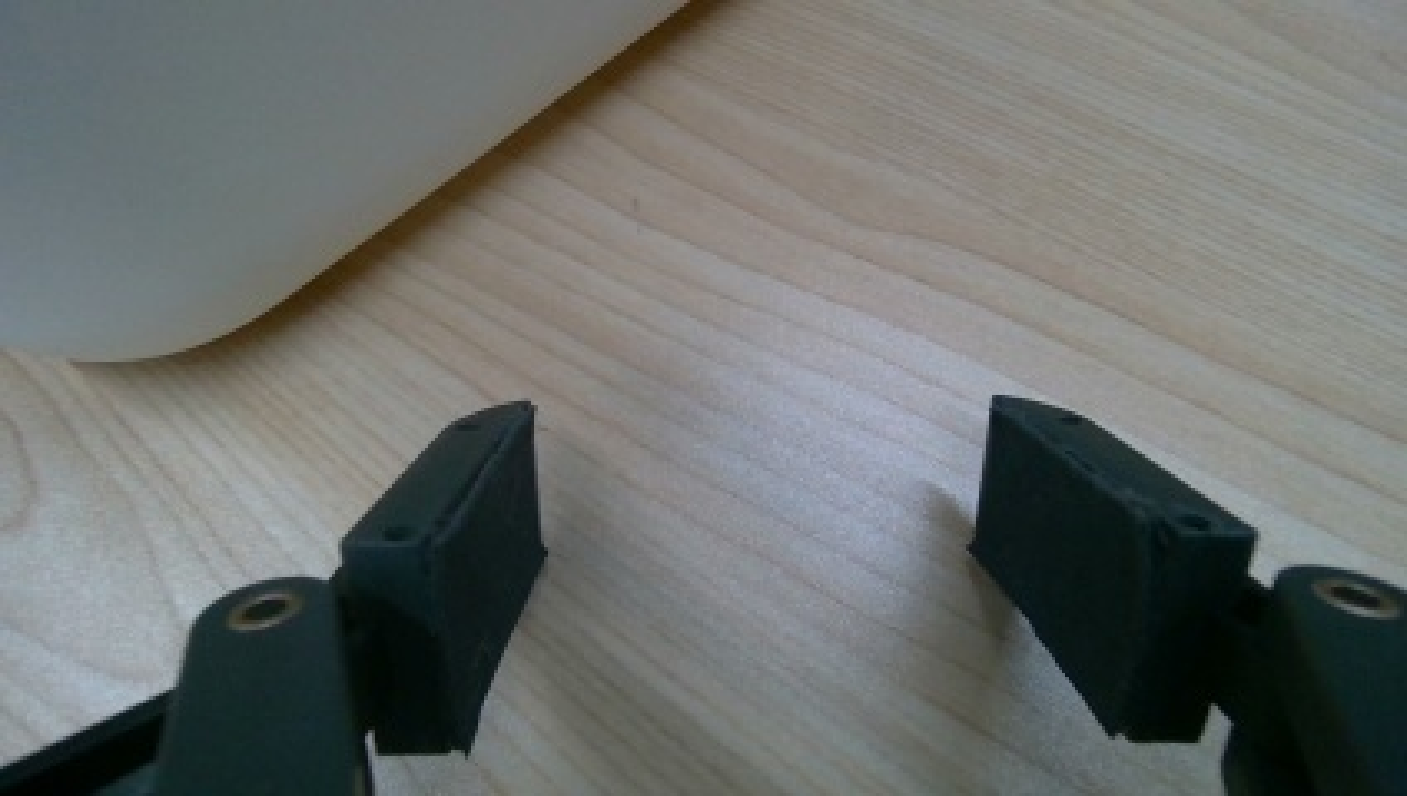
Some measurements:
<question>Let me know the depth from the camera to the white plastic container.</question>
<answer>~9.6 centimetres</answer>
